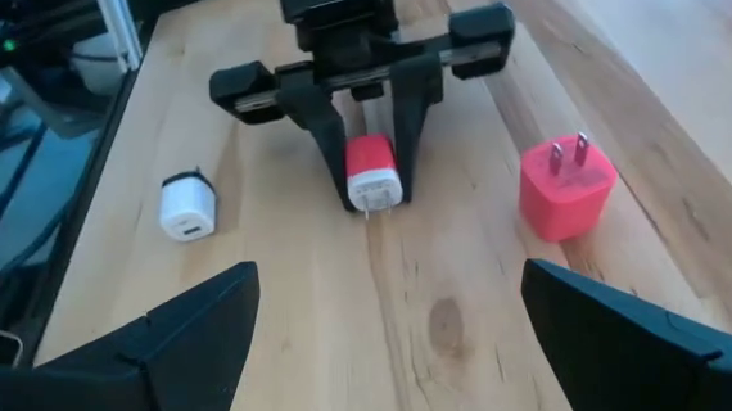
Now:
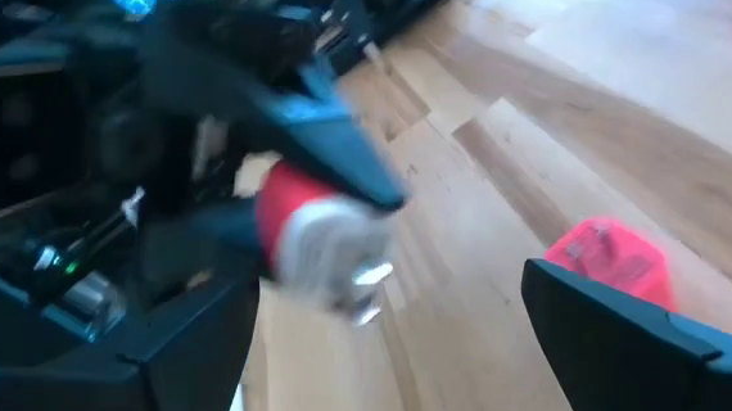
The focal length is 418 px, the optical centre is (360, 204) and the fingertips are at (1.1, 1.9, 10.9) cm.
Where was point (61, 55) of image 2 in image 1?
out of view
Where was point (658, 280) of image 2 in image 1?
[600, 192]
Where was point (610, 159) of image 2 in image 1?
[593, 103]
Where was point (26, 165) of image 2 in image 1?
out of view
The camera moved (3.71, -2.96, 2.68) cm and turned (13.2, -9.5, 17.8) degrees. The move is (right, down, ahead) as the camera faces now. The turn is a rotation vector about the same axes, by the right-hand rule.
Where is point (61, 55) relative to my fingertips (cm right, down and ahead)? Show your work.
Same point in image 1: out of view, so can't triangulate
Estimated depth ~ 12.3 cm
Right of the camera ~ -9.0 cm
Down from the camera ~ -4.4 cm
Offset = (right, down, depth) - fingertips = (-9.0, -4.4, 12.3) - (1.1, 1.9, 10.9) = (-10.1, -6.3, 1.4) cm
Between the fingers? no
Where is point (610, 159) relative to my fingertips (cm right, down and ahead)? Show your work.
Same point in image 1: (593, 103)
Lens distortion: small
With the camera's turn undone = (593, 103) rotated by (-13.2, 9.5, -17.8) degrees = (646, 114)
Parallax in y = 114 - 159 = -45 px
Pixels from centre = 114 - 204 = -90 px
Depth = (focal length * move down - pixels from centre * move ahead) / parallax = (418 * (-2.96) - (-90) * 2.68) / (-45) = (-1237.28 - (-241.2)) / (-45) = -996.08 / (-45) = 22.1 cm
Right of the camera = (x - centre x) * depth / focal length = (610 - 360) * 22.1 / 418 = 13.2 cm
Down from the camera = (y - centre y) * depth / focal length = (159 - 204) * 22.1 / 418 = -2.4 cm
Offset = (right, down, depth) - fingertips = (13.2, -2.4, 22.1) - (1.1, 1.9, 10.9) = (12.1, -4.3, 11.2) cm
Between the fingers? no
